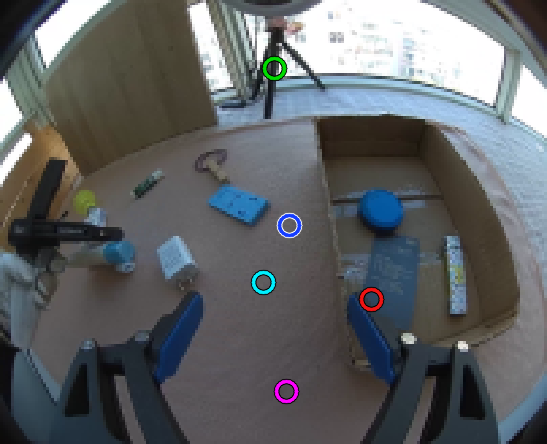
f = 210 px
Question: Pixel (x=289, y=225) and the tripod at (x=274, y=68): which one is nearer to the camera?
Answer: Pixel (x=289, y=225)

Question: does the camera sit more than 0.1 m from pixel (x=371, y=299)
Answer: Yes

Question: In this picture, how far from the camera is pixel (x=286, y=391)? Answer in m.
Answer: 0.143 m

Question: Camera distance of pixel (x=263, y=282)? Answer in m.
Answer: 0.198 m

